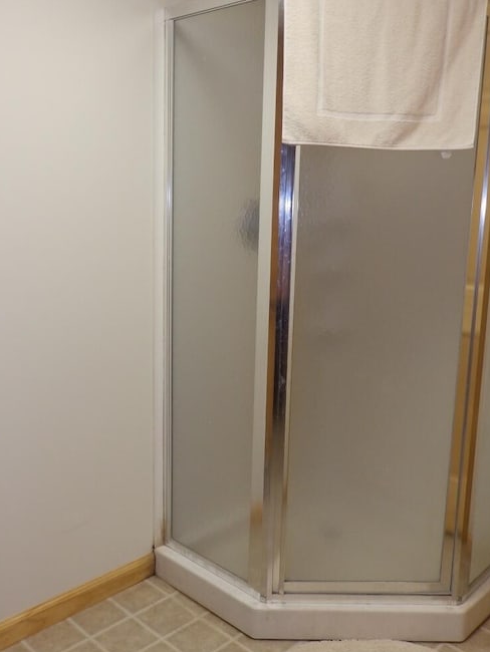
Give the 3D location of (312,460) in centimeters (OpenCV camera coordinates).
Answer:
(20, 39, 190)

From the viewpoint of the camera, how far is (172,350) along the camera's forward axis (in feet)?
7.03

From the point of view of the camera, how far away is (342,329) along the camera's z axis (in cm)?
183

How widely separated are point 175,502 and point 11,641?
63 centimetres

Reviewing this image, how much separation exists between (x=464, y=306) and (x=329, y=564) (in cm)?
86

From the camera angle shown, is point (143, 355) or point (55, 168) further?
point (143, 355)

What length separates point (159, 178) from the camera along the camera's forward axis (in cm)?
204

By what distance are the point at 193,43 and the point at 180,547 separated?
1631mm

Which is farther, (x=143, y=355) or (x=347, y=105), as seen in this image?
(x=143, y=355)

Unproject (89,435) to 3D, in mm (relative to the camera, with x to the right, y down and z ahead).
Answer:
(-481, 340, 2009)

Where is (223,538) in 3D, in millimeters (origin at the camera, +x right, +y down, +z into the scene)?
(-69, 675, 2067)

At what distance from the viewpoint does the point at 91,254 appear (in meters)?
1.91

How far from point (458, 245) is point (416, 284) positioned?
0.16m

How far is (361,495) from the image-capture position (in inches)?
75.6

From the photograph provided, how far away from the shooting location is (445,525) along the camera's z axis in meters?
1.94

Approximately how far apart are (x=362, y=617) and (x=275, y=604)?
259 mm

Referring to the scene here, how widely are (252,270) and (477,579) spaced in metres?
1.22

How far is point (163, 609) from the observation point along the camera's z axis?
208cm

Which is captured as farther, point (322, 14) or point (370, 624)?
point (370, 624)

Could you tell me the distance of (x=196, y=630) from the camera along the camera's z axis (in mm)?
1975

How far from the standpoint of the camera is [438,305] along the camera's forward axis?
1.82m
